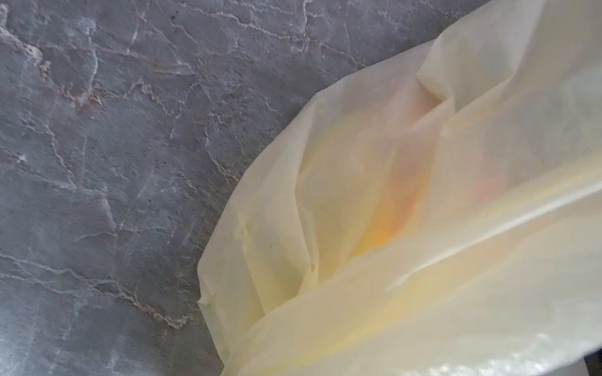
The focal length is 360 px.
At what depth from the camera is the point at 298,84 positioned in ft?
0.517

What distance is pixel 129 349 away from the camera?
11.6 cm

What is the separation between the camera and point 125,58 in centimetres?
12.2

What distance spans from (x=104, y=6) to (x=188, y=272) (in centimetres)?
9.1

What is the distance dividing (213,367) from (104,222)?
6.6cm

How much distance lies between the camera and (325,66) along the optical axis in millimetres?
165

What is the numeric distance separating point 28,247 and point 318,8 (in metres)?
0.142

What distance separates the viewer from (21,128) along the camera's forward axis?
0.343 ft

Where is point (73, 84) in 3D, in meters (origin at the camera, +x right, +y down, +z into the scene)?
(-0.076, -0.032, 0.113)

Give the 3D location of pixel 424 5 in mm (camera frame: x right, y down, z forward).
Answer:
(58, -81, 196)

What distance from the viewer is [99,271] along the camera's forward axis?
11.3cm

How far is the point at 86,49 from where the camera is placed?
0.116m

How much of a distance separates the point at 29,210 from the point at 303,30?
12.3cm

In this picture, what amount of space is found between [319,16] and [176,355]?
14.2 centimetres

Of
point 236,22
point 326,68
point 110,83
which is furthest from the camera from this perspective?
point 326,68

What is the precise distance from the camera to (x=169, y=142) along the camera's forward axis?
0.128 m

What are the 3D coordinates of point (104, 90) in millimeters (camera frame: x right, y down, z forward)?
(-68, -31, 118)

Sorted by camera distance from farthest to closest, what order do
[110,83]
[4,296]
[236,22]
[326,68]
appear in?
[326,68] > [236,22] > [110,83] > [4,296]

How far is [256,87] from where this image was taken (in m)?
0.148

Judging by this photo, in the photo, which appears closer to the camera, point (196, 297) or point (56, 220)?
point (56, 220)

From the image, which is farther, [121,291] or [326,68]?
[326,68]

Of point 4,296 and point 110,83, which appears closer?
point 4,296

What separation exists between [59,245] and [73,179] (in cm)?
2.1
